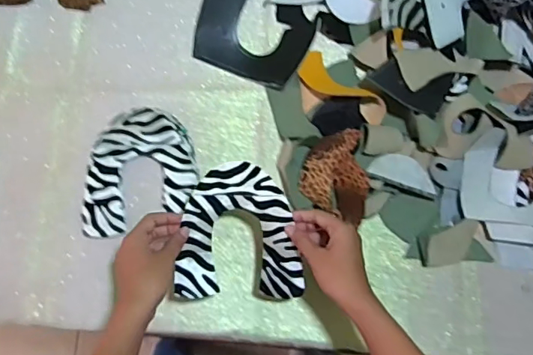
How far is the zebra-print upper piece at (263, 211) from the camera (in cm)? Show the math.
Endpoints: (259, 166), (260, 297)
Actual size: about 15.4 cm
Size in the image = sqrt((260 - 259)^2 + (297 - 166)^2) = 131 px
Focal length: about 510 px
Depth = focal length * actual size / size in the image = 510 * 15.4 / 131 = 60.0 cm
